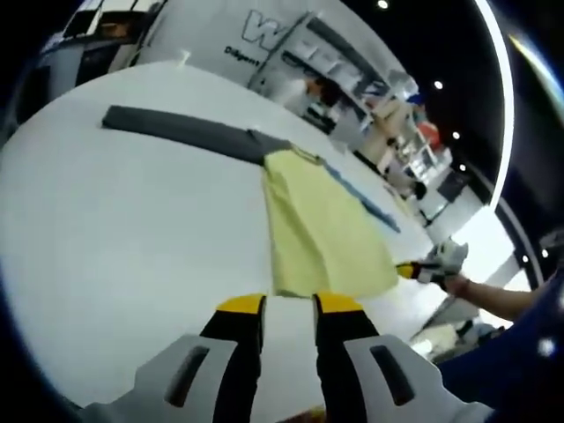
please estimate depth for the grey strip located at (181, 130)

26.4 centimetres.

Next, the distance between the spot at (252, 286) and the grey strip located at (181, 130).

27.5 centimetres.

Would you say the spot at (349, 170) sits under 100 centimetres away from the camera?

Yes.

What's the depth to the spot at (275, 111)?

78.2 centimetres.

What distance is the spot at (212, 211) from the camera at?

20.4 centimetres.

